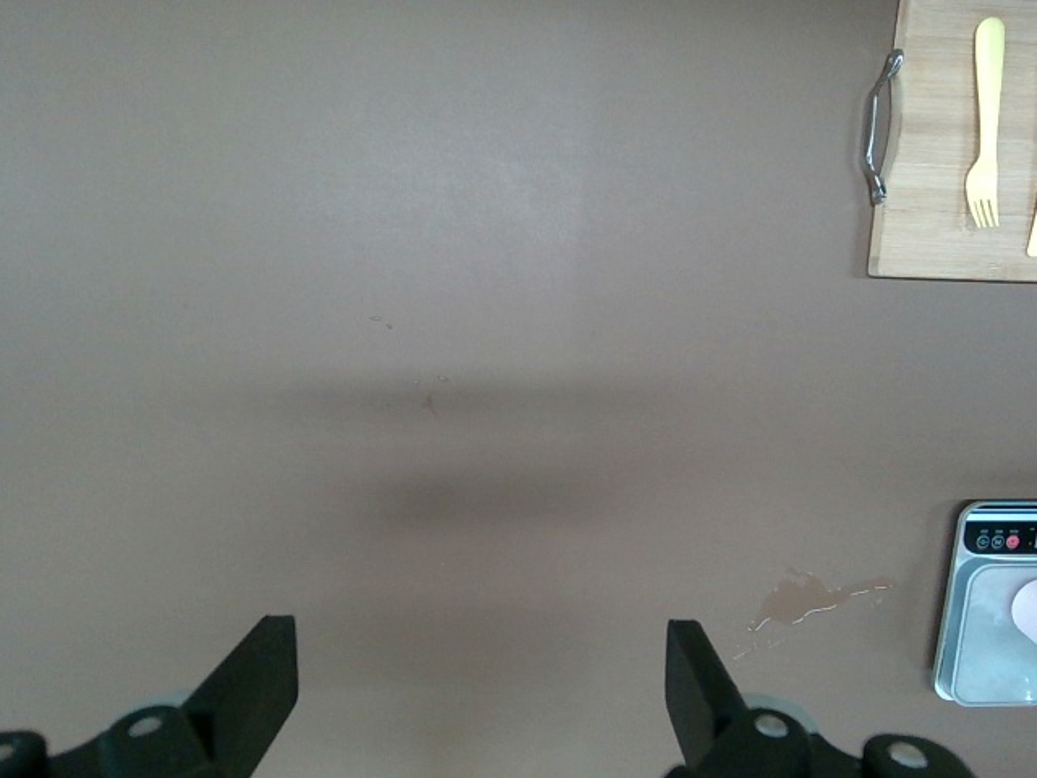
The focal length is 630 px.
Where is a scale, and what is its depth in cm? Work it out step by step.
Position in the image: (989, 631)
Edge pixels: (985, 501), (985, 705)
Apparent size = 705 − 501 = 204 px
Real size ≈ 19.8 cm
Distance from the camera = focal length × real size ÷ apparent size = 630 × 19.8 ÷ 204 = 61.1 cm
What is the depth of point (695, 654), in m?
0.130
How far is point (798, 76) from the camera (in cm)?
50.7
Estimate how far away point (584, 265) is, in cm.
52.5
